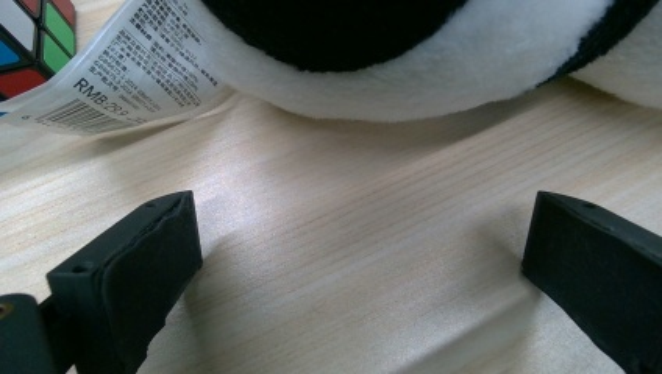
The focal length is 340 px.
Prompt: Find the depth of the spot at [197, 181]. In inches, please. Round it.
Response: 4 inches

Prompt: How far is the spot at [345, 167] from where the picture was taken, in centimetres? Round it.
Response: 11 centimetres

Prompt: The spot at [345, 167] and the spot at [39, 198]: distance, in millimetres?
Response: 99 millimetres

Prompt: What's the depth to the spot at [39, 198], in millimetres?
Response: 108 millimetres

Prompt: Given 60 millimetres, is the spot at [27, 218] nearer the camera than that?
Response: no

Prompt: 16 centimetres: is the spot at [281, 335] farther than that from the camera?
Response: no

